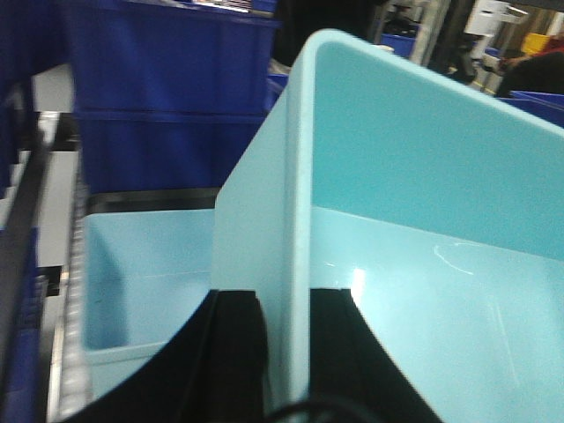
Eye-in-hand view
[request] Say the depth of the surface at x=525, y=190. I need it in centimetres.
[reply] 25.5 centimetres.
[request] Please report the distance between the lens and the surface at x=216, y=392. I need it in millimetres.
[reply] 82 millimetres.
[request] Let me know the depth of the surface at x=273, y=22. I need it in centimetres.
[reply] 76.9 centimetres.
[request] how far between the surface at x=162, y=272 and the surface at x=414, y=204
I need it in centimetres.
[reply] 48.1 centimetres.
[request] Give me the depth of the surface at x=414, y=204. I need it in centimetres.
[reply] 24.8 centimetres.
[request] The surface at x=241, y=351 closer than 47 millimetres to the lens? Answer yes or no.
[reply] No.
